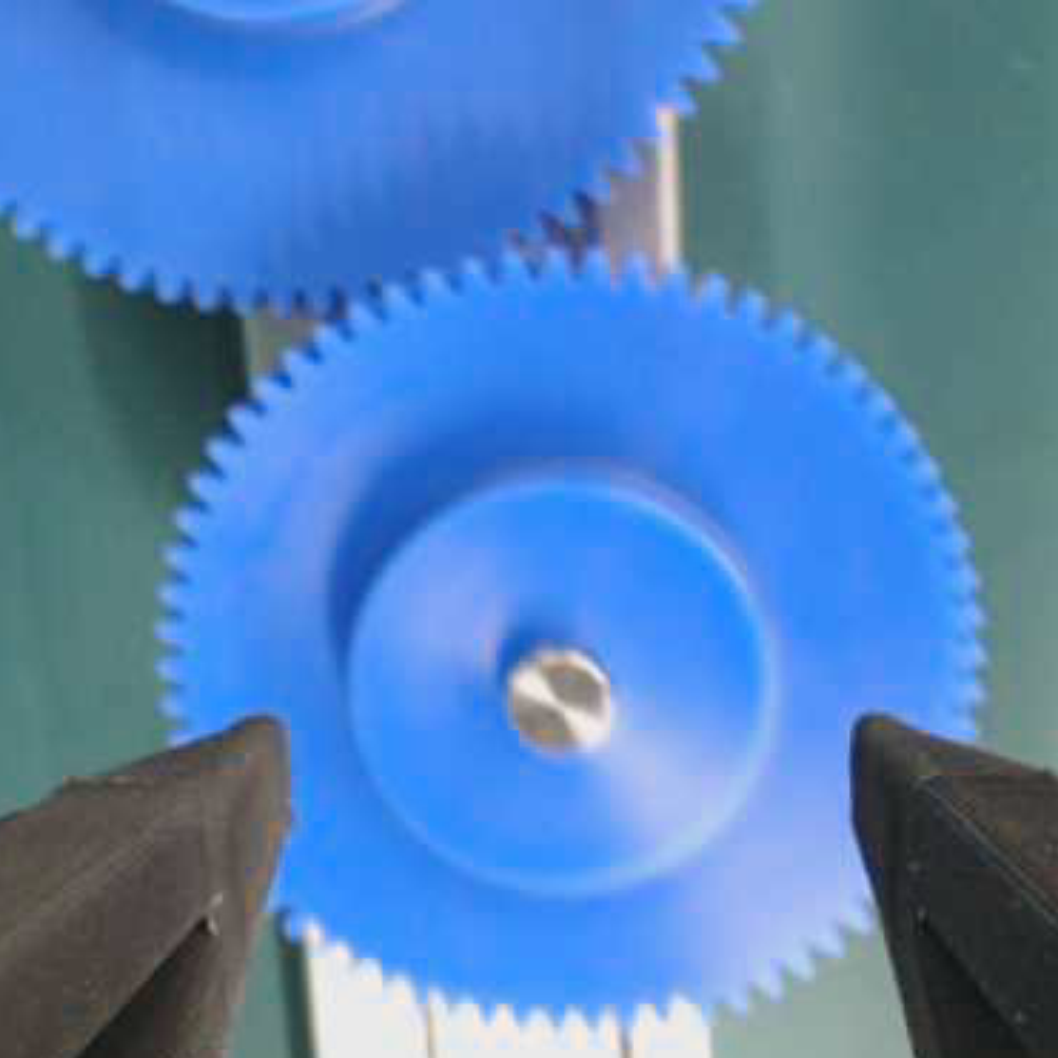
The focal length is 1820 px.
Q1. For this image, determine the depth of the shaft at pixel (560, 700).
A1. 21.3 cm.

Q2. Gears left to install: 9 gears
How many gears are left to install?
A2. There are 9 gears left to install.

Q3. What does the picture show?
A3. Two dark gripper fingers are in front of a blue toothed gear with a metal shaft in its center, with part of another blue gear at the upper left and a green background.

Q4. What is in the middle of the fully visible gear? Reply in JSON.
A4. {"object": "round silvery shaft end", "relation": "in", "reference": "center of the fully visible gear"}

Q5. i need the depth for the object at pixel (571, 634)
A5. 21.4 cm.

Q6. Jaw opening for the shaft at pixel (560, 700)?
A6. 1.2 cm.

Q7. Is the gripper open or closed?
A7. The gripper is open.

